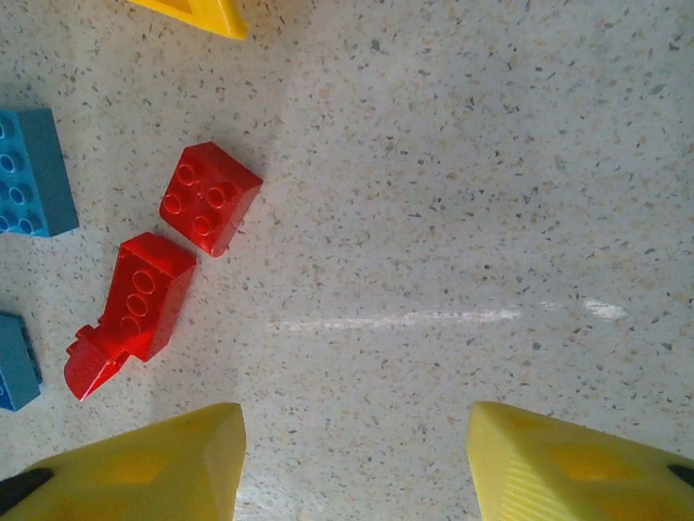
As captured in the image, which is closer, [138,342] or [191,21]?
[191,21]

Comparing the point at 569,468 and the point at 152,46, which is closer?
the point at 569,468

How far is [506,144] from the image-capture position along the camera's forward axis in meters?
0.162

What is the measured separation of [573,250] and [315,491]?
0.697 ft

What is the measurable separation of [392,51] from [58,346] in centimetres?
28.2

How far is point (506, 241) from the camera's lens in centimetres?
17.6

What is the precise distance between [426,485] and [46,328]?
0.264 metres

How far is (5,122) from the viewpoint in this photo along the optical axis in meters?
0.198

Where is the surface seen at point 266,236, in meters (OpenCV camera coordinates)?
(-0.040, -0.014, 0.207)

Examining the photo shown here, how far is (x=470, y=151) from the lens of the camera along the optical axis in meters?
0.167

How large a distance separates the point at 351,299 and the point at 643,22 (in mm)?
152

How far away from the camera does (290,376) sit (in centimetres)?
23.8

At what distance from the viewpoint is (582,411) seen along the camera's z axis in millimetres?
197

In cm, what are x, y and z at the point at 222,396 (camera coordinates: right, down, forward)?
(-7.7, 8.1, 25.9)

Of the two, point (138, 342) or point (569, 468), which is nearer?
point (569, 468)

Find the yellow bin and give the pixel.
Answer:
[200,13]

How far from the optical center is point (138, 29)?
18.4 centimetres

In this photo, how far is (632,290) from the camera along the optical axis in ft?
0.557
